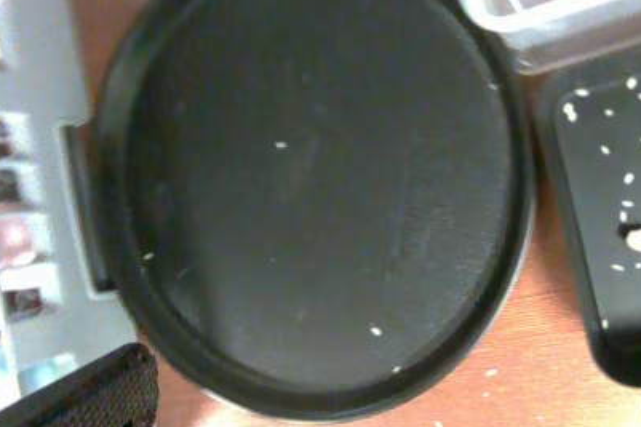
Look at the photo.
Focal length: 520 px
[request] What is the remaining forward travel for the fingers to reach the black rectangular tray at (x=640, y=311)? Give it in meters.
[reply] 0.191
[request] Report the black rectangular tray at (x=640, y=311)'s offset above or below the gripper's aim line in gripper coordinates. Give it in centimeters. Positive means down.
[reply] 13.5
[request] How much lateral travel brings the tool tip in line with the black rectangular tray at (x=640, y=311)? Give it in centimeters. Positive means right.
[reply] 14.9
